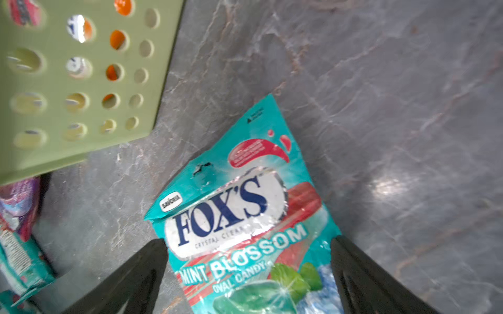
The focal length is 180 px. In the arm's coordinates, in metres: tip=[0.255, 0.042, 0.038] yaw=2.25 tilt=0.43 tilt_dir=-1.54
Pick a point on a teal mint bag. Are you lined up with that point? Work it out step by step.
Teal mint bag: pixel (240, 217)
Spot straight below the gripper: (255, 238)
Error right in the picture ≈ -0.010 m
Error up in the picture ≈ 0.012 m
Picture right, in the arm's axes = (cos(yaw), sin(yaw)) = (cos(2.25), sin(2.25)) = (-0.628, 0.778)
Picture up, in the arm's axes = (-sin(yaw), cos(yaw)) = (-0.778, -0.628)
Move = error right * picture right + error up * picture up = -0.010 * (-0.628, 0.778) + 0.012 * (-0.778, -0.628) = (-0.003, -0.015) m
Target = tip + move = (0.255, 0.042) + (-0.003, -0.015) = (0.252, 0.027) m
Distance to move = sqrt((-0.003)^2 + (-0.015)^2) = 0.015 m
Lined up (within 0.02 m)? 0.015 < 0.02, so yes
